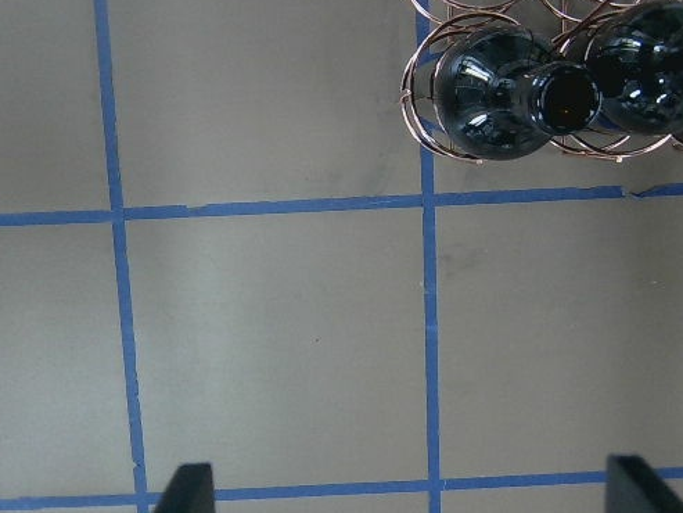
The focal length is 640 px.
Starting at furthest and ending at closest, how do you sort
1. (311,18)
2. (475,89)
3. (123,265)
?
(123,265) → (311,18) → (475,89)

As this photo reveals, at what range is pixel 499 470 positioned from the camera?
0.54m

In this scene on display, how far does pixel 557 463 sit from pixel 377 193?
0.894 feet

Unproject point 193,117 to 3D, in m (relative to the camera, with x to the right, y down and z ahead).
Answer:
(-0.114, -0.108, 0.497)

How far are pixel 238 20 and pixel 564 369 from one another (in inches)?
14.91

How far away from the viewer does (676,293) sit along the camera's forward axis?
51.5 centimetres

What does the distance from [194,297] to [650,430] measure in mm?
392

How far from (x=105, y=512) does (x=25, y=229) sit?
24.5 centimetres

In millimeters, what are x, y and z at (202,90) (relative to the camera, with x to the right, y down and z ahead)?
(-106, -127, 494)

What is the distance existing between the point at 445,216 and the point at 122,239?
256 millimetres

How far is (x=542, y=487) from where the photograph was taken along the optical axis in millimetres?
544

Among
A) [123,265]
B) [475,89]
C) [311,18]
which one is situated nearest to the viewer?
[475,89]

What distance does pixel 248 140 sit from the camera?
19.68 inches

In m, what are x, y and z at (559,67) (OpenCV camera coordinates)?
(0.083, -0.072, 0.243)

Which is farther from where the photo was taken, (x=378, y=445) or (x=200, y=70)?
(x=378, y=445)

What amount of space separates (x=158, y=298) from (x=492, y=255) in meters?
0.27

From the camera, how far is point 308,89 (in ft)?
1.62

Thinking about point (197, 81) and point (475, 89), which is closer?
point (475, 89)

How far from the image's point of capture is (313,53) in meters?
0.49

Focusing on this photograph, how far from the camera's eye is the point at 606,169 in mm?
500

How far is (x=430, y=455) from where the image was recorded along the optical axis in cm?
54.1

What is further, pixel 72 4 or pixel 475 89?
pixel 72 4

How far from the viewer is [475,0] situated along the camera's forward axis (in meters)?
0.48
